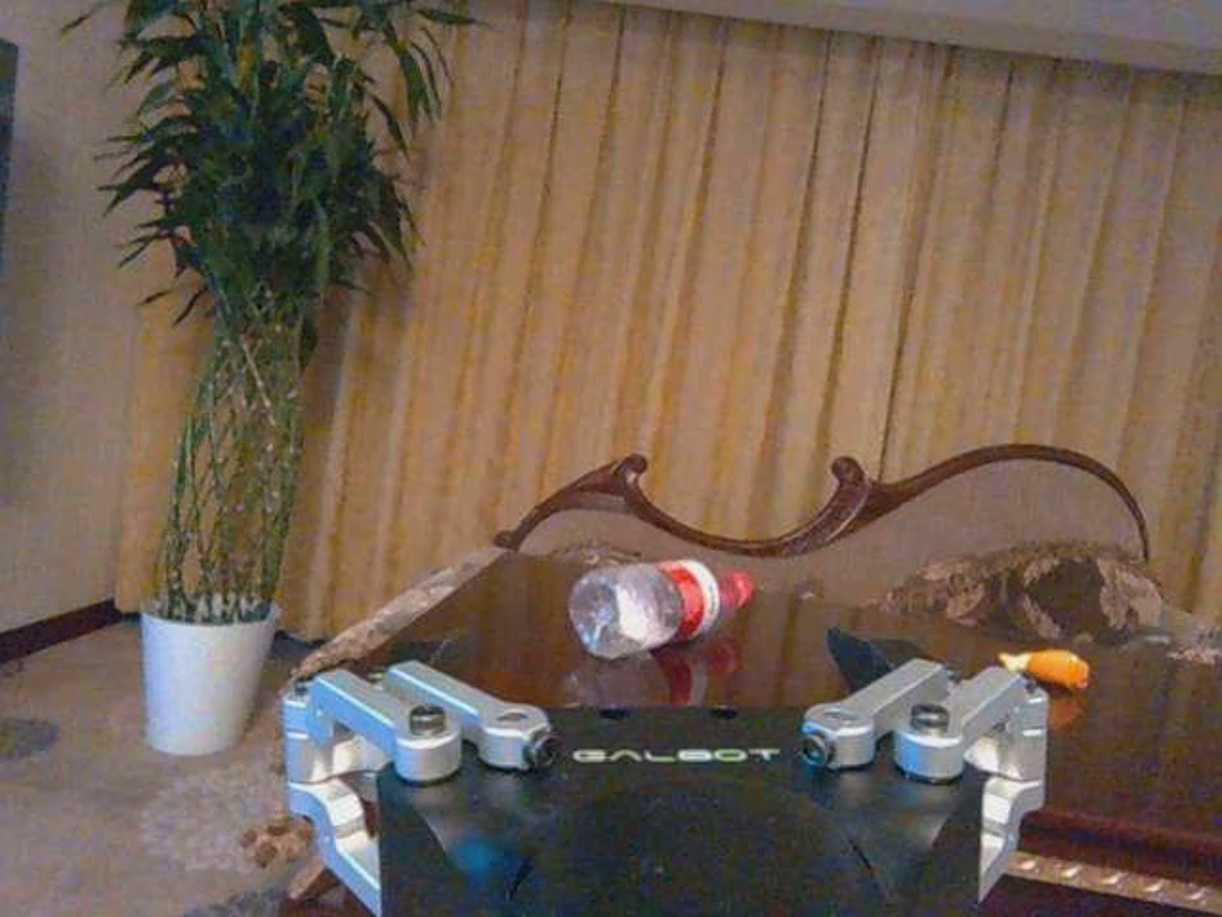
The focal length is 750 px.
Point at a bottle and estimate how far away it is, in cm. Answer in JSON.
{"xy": [631, 610], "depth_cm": 52.7}
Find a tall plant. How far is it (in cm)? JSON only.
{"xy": [264, 144], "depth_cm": 173.9}
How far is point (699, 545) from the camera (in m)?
1.96
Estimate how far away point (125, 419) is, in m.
2.57
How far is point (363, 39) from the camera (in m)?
2.41
